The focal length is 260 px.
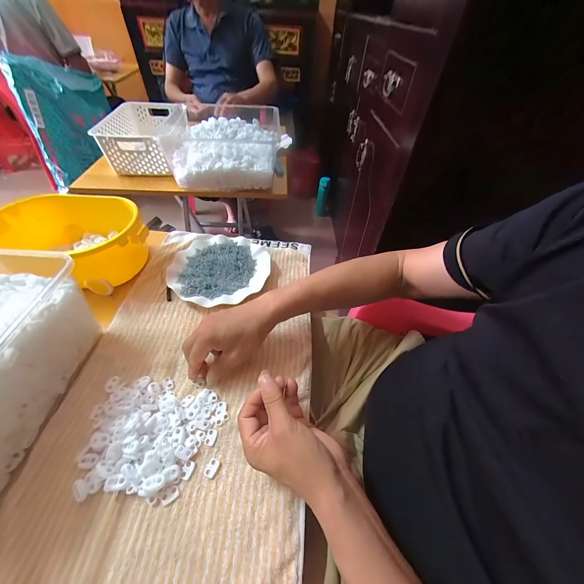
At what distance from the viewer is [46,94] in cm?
105.7

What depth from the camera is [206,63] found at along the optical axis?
4.337 ft

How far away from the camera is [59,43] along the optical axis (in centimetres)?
126.9

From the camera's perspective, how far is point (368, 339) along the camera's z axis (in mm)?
461

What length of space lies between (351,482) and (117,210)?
57.6cm

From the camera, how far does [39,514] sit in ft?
0.858

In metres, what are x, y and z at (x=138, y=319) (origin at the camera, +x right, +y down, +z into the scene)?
(-0.254, 0.045, 0.423)

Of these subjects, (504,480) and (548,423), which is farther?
(504,480)

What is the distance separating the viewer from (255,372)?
37.3 centimetres

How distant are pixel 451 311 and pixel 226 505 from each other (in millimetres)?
480

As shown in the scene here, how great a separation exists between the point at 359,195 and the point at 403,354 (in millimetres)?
619

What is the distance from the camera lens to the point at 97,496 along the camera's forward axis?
277mm

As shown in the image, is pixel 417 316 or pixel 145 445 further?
pixel 417 316

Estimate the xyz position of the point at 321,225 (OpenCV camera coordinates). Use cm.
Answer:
(17.5, -39.9, 153.4)

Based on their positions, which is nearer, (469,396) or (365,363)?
(469,396)

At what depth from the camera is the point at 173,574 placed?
244 millimetres

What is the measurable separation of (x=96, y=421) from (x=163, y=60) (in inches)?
66.80

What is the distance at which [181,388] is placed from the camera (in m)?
0.357

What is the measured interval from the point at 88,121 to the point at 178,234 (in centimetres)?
105.5

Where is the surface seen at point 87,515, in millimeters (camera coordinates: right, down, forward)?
(-212, 233, 266)

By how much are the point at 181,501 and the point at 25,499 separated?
158mm

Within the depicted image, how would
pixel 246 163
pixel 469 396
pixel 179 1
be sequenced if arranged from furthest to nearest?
pixel 179 1, pixel 246 163, pixel 469 396

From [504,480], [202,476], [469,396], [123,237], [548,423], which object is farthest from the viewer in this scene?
[123,237]
